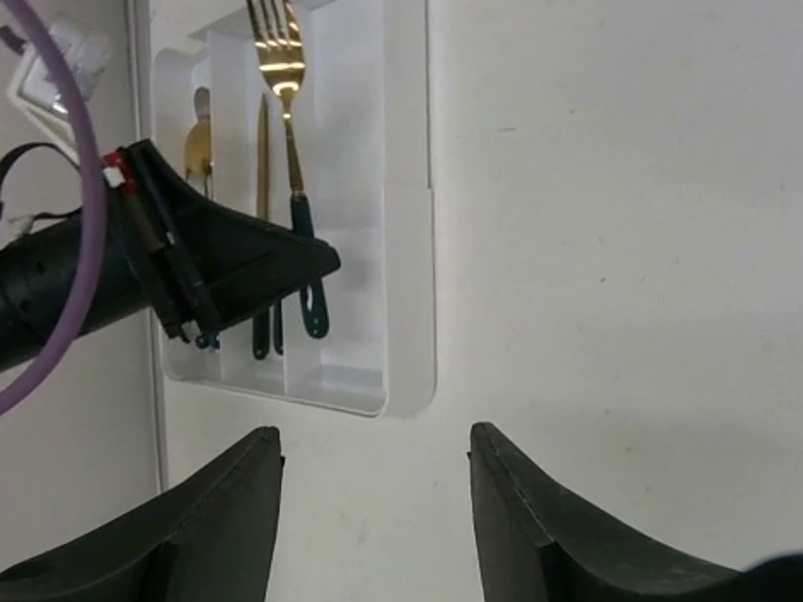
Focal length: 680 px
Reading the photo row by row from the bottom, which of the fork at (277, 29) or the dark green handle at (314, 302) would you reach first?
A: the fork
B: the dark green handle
B
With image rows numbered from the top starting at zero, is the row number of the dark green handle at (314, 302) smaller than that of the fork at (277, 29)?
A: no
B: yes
A
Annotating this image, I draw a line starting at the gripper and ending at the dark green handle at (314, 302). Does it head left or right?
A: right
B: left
B
